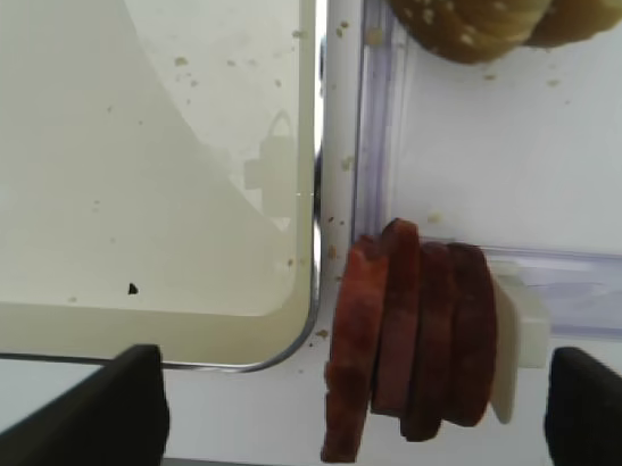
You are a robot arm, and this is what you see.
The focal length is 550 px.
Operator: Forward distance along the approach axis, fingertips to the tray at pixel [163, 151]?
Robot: Around 10.1 cm forward.
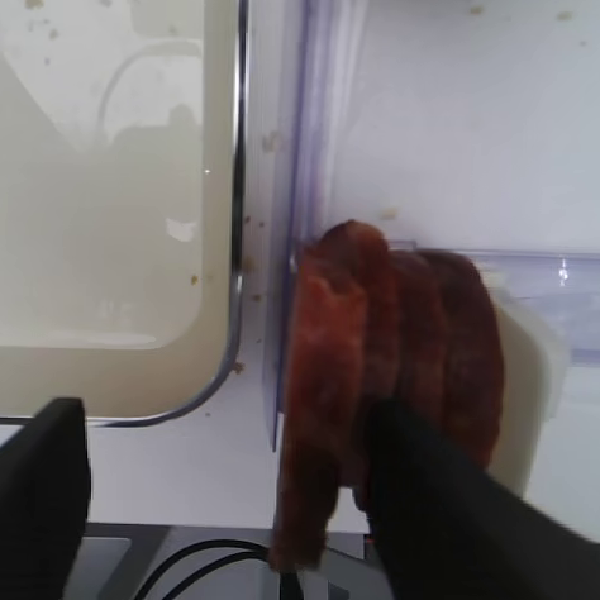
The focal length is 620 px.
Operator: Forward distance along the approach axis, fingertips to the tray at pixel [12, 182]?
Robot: Around 6.7 cm forward.
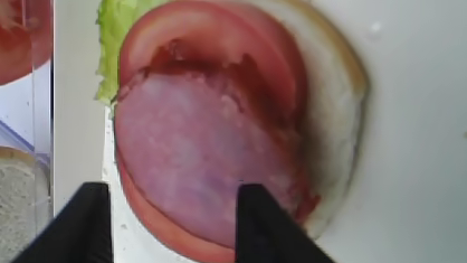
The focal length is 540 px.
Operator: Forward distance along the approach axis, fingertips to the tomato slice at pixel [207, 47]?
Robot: Around 5.3 cm forward.
